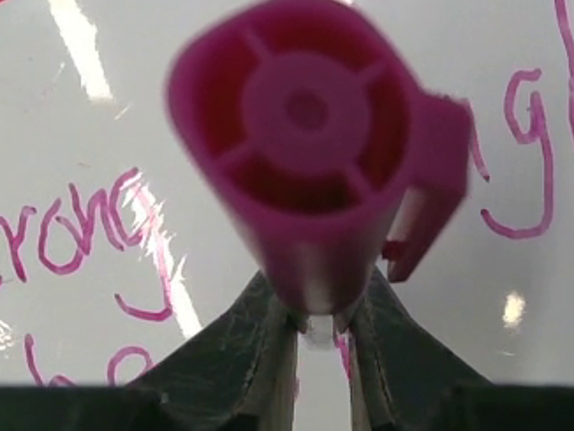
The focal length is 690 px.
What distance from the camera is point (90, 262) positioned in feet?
0.74

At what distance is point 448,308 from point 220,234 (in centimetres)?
7.0

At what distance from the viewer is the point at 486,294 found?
0.19 meters

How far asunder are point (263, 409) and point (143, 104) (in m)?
0.14

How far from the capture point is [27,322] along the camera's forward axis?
23.8cm

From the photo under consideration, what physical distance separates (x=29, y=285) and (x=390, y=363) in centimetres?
17.5

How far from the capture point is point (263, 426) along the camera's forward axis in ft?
0.24

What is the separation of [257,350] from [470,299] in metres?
0.11

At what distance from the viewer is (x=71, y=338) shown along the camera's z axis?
0.770ft

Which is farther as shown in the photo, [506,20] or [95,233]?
[95,233]

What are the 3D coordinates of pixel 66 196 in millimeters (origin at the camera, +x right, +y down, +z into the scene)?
(-69, -6, 220)

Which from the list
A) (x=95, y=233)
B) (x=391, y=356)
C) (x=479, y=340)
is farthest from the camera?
(x=95, y=233)

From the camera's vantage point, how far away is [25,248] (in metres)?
0.23

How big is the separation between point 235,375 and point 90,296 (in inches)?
6.05

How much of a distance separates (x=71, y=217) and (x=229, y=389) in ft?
0.51

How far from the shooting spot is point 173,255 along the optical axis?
21.6 cm

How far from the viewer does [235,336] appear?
0.10 metres

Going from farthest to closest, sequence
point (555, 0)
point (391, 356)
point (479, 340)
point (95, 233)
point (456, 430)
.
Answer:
point (95, 233) → point (479, 340) → point (555, 0) → point (391, 356) → point (456, 430)

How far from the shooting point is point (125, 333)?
0.23 meters

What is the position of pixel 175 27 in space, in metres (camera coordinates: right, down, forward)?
(-0.031, -0.053, 0.195)

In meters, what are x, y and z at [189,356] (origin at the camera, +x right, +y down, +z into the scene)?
(-0.013, 0.018, 0.092)

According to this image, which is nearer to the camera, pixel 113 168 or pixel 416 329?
pixel 416 329

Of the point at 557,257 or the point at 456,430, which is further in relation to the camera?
the point at 557,257
